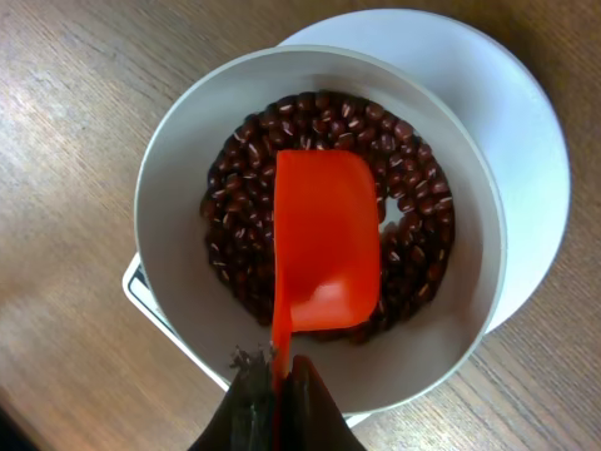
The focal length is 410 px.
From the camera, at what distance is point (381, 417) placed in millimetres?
234

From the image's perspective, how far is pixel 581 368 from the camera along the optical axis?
0.196 meters

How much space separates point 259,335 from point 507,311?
10.1cm

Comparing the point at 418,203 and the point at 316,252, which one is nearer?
the point at 316,252

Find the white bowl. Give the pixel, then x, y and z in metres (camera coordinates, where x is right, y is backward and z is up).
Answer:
(170, 176), at (-0.047, -0.144, 0.018)

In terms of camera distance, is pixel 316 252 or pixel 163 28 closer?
pixel 316 252

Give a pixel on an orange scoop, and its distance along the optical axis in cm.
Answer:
[324,238], 11.0 cm

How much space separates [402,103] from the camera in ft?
0.434

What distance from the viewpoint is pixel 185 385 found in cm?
27.2

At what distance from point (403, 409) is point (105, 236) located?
210 millimetres

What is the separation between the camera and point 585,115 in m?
0.169

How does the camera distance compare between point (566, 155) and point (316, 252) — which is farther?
point (566, 155)

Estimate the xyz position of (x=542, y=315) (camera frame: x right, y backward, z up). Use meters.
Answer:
(0.114, -0.194, -0.042)

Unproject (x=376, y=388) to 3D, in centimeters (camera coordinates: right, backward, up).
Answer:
(2.6, -14.1, -5.7)

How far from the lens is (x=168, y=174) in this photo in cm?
14.3

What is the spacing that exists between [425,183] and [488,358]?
0.370 ft

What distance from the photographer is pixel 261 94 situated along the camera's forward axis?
142 millimetres

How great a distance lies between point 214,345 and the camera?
0.155 metres

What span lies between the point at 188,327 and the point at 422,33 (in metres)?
0.138
